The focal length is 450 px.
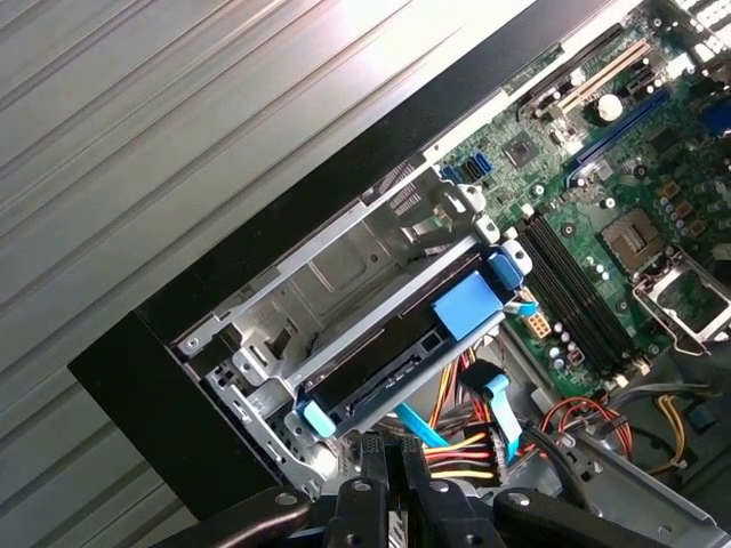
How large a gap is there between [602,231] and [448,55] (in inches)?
7.37

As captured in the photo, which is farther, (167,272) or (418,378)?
(167,272)

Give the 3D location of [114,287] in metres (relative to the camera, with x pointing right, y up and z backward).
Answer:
(-0.195, -0.005, -0.348)

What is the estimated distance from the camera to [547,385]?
366 millimetres

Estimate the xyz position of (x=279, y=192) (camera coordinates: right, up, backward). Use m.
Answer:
(-0.068, 0.069, -0.355)

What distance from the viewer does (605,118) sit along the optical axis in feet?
1.140

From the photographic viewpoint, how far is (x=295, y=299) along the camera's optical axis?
352mm

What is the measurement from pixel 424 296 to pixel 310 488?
0.096m

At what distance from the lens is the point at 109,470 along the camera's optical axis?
35.1 cm

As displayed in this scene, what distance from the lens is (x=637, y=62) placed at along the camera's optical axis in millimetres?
349

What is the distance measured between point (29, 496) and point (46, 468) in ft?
0.080

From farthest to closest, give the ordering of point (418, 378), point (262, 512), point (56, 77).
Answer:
point (56, 77), point (418, 378), point (262, 512)

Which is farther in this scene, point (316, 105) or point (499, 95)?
point (316, 105)

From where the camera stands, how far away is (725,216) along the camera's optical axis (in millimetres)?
362

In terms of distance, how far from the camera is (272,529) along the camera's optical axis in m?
0.093

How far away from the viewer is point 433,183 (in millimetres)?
213

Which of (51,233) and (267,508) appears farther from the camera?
(51,233)

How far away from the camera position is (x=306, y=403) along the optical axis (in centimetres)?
19.7

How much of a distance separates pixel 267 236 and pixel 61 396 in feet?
0.924

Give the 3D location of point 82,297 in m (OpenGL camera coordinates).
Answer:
(-0.219, -0.013, -0.347)

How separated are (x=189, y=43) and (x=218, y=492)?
0.325 meters

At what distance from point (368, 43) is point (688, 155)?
0.891 ft

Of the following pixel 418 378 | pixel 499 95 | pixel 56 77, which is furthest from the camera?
pixel 56 77
